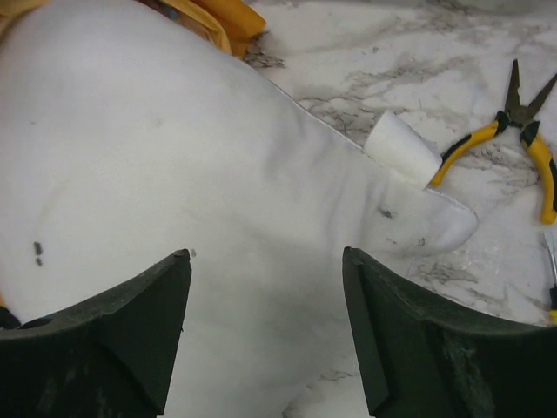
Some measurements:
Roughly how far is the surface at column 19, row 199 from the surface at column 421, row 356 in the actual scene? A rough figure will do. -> Roughly 10 inches.
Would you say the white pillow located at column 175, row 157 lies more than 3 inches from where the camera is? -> Yes.
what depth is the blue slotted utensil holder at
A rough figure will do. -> Blue slotted utensil holder not visible.
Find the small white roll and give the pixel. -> column 400, row 151
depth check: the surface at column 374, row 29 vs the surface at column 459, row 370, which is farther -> The surface at column 374, row 29.
